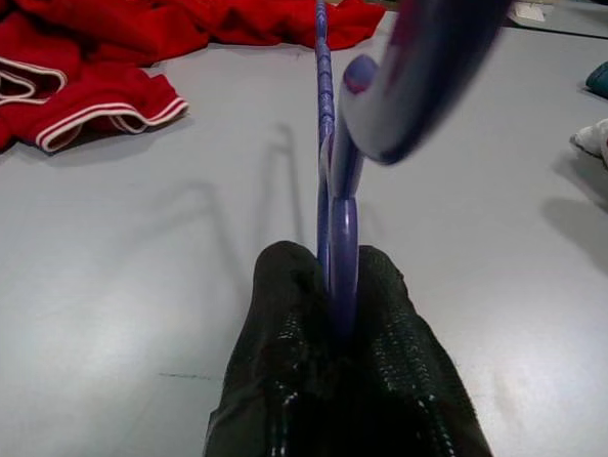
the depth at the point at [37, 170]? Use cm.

About 24.7 cm from the camera.

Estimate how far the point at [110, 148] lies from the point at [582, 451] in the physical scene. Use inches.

I get 11.6 in.

